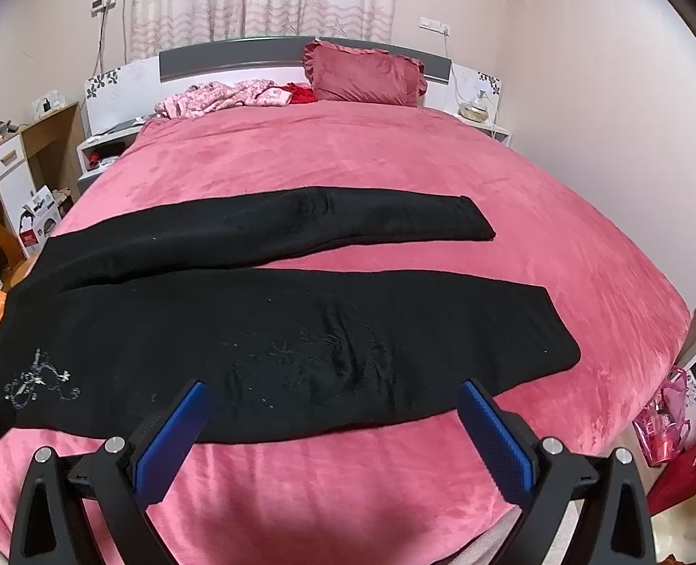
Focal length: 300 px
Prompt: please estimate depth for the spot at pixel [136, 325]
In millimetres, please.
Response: 263mm

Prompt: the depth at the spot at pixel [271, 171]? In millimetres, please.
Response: 582mm

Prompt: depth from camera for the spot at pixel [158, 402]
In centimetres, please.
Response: 21.5cm

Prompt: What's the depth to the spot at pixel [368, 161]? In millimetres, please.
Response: 676mm

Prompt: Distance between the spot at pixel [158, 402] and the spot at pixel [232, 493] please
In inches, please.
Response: 4.2in

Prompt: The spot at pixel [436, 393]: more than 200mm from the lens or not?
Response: yes

